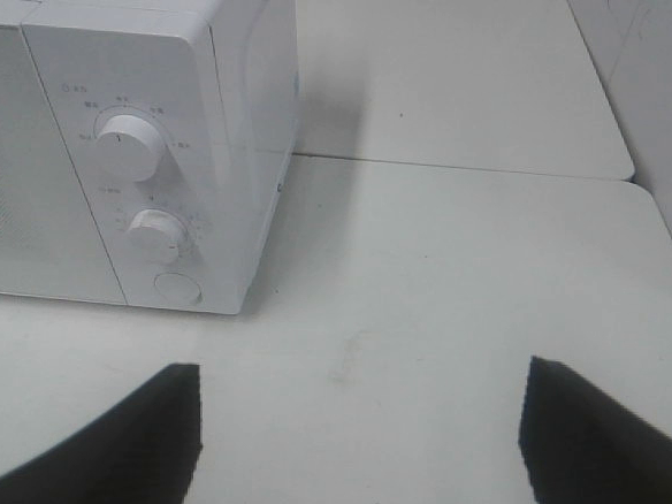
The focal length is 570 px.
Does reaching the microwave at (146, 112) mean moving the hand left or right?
left
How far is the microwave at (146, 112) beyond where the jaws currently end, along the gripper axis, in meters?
0.245 m
